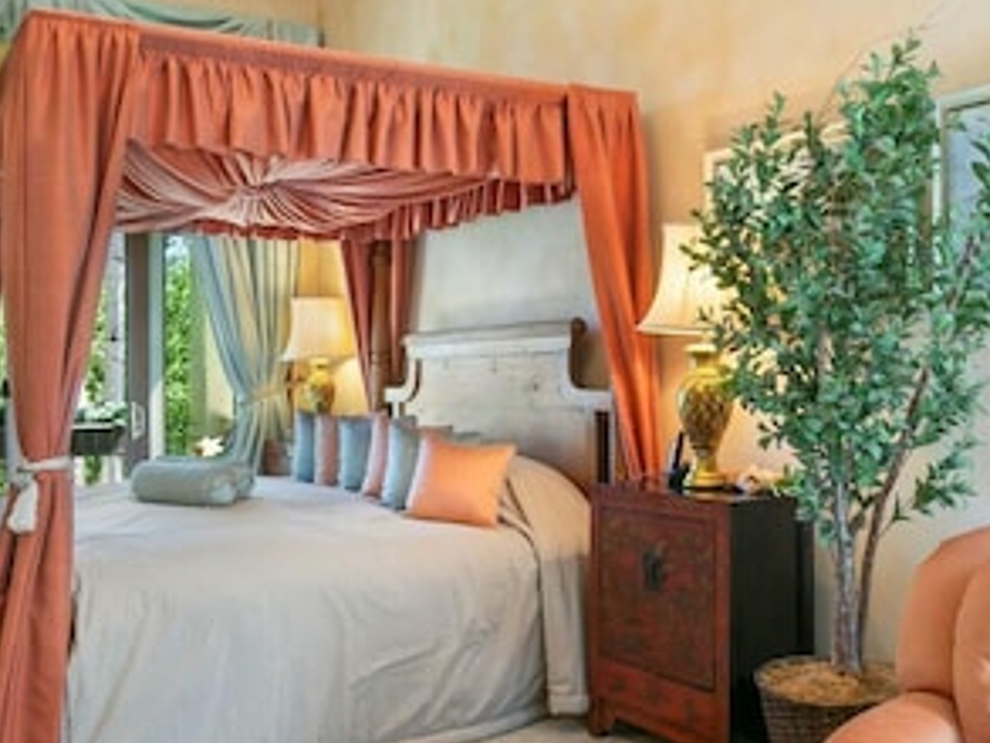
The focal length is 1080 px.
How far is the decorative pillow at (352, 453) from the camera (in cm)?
491.4
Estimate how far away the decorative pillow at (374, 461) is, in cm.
466.8
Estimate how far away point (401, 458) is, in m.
4.406
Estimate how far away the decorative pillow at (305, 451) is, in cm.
521.5
